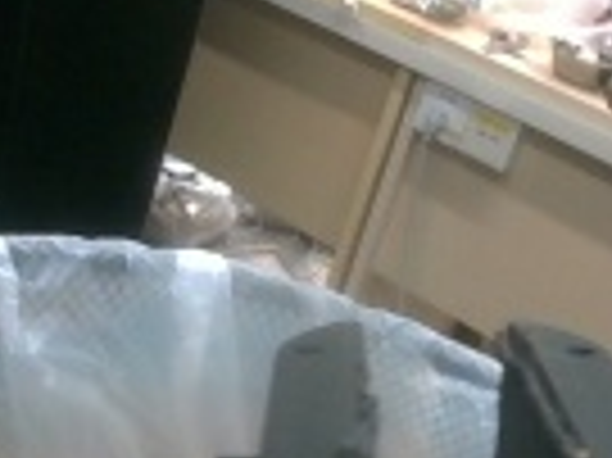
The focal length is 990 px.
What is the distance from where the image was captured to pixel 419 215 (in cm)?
159.3

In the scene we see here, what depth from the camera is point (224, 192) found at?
5.967ft

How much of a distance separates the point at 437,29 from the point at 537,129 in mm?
214

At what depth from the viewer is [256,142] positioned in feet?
5.625

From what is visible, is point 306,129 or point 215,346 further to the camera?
point 306,129

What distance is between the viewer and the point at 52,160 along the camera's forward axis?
1210 mm

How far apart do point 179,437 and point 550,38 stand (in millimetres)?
1422

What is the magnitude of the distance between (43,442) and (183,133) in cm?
158.4

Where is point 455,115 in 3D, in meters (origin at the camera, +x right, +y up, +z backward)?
(0.225, 0.167, -1.496)

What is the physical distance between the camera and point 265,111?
1.688 m

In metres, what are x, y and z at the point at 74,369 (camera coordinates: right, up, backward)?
(-0.056, -0.035, -0.240)

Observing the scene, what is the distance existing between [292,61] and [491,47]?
328 mm

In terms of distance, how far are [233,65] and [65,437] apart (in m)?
1.502

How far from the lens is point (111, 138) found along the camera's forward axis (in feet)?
4.132

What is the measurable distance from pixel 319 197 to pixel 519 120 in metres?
0.374

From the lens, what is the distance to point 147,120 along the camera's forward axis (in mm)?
1291

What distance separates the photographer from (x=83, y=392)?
241 millimetres

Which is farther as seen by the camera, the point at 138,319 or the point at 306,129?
the point at 306,129

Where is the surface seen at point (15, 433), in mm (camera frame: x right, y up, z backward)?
(-70, -50, -237)

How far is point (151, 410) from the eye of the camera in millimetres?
246
